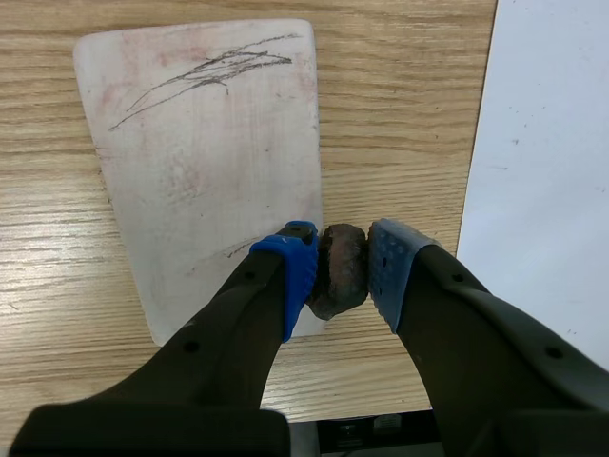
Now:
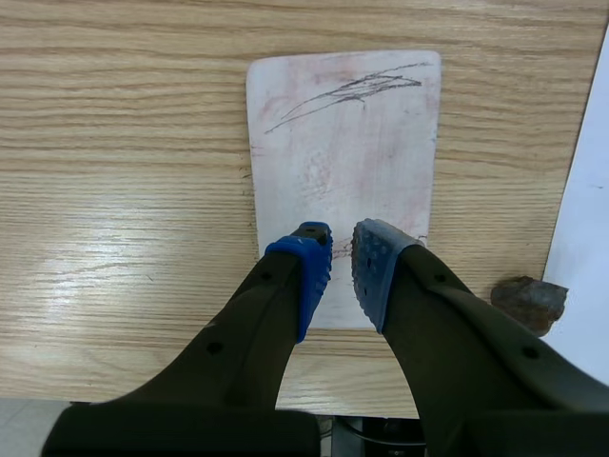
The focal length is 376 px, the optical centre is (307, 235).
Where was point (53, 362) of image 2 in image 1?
out of view
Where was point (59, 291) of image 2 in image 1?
out of view
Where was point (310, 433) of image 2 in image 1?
on the gripper
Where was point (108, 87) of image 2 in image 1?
out of view
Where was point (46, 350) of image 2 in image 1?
out of view
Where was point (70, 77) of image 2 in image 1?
out of view
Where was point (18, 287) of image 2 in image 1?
out of view
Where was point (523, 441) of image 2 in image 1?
on the gripper
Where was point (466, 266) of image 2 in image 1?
hidden
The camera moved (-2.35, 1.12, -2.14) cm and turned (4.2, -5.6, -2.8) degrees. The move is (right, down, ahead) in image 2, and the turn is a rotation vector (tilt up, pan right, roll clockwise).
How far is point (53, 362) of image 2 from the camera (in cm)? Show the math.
In image 1: out of view, so can't triangulate
Depth by eye ≈ 17.6 cm
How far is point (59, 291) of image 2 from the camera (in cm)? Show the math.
In image 1: out of view, so can't triangulate
Depth by eye ≈ 16.0 cm
